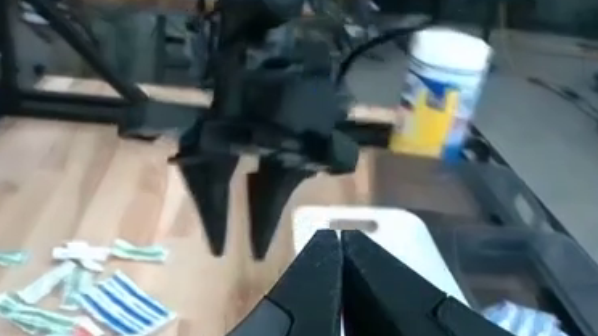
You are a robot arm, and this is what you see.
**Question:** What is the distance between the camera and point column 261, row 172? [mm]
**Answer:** 419

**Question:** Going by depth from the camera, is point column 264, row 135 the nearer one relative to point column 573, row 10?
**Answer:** yep

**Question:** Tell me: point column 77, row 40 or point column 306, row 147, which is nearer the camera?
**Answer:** point column 306, row 147

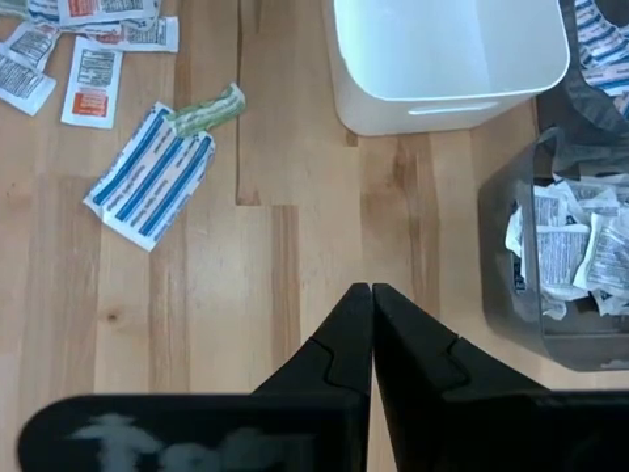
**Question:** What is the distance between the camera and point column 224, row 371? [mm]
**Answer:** 284

